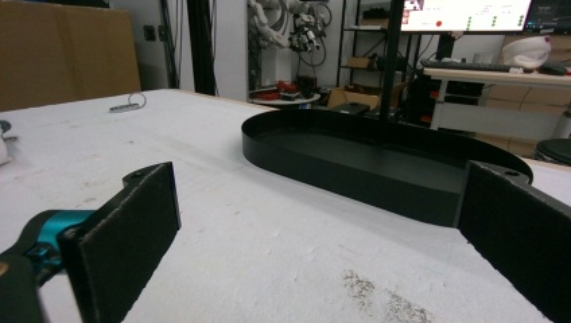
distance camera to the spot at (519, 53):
137.3 cm
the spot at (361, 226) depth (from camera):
22.1 cm
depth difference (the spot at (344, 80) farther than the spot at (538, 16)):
211.8 cm
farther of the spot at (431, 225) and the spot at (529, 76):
the spot at (529, 76)
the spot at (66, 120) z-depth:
45.7 cm
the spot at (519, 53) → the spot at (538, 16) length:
15.7 cm
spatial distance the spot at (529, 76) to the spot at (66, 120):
151.1 cm
